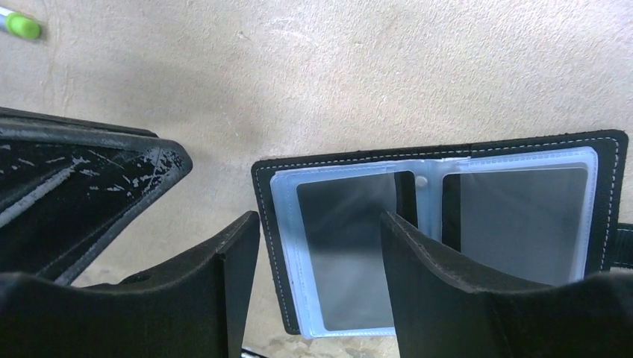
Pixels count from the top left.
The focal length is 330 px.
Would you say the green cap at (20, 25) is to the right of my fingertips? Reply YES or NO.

NO

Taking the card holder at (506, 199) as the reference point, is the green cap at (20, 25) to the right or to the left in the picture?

left

